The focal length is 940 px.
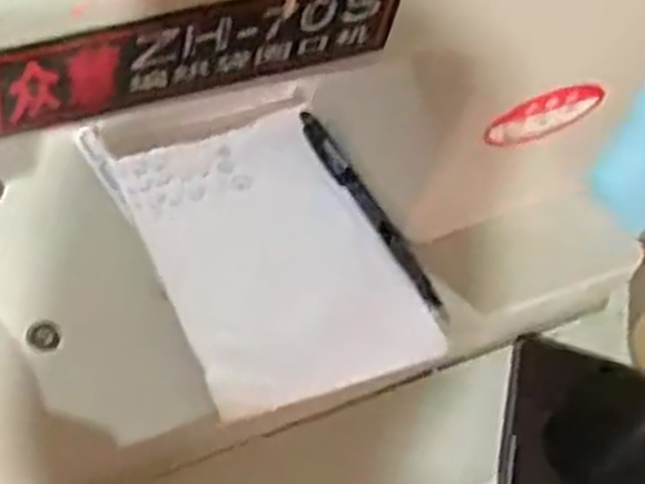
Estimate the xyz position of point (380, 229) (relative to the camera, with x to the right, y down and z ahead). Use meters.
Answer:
(0.030, -0.008, 0.533)

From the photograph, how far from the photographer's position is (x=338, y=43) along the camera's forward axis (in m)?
0.374

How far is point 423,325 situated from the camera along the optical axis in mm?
513

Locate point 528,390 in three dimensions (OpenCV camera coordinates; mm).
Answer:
(135, 99, 707)

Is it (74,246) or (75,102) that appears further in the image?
(74,246)

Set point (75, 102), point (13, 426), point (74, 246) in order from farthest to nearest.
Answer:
point (74, 246) > point (13, 426) > point (75, 102)

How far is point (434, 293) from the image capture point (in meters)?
0.526

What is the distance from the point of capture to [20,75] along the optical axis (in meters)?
0.303

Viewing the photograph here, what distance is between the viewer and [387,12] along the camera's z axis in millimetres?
373

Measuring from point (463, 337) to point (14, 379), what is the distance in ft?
0.784

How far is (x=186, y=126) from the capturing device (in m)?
0.542

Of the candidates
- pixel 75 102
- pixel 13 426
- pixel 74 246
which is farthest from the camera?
pixel 74 246

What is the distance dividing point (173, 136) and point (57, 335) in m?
0.140

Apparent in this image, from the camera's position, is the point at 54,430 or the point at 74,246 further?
the point at 74,246

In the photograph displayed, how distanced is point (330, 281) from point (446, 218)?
0.238 ft

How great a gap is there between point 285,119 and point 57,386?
8.22 inches

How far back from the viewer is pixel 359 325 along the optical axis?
50.2cm

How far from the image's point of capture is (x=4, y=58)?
29.4 cm

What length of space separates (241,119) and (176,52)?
222mm

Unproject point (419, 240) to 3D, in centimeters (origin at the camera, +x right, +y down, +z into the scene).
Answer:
(4.9, -0.2, 52.9)

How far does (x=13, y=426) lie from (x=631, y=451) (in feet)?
1.279

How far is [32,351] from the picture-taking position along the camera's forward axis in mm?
458

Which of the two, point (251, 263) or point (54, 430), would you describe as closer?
point (54, 430)
